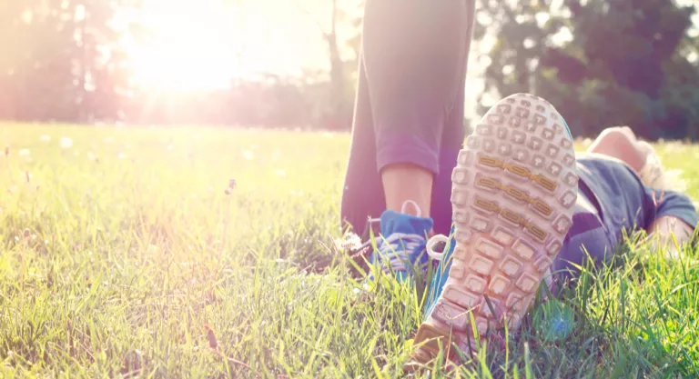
<question>Ignore everything else; how wide is the blue sneaker seen at x=500, y=224?
A) 102 millimeters B) 66 millimeters</question>
<answer>A</answer>
<question>From this vantage point, how far off is the blue sneaker seen at x=500, y=224?
A) 851 millimeters B) 101 millimeters C) 206 millimeters D) 418 millimeters</question>
<answer>A</answer>
<question>I'm curious how long the blue sneaker seen at x=500, y=224 is.
A) 89 millimeters B) 149 millimeters C) 250 millimeters D) 419 millimeters</question>
<answer>C</answer>
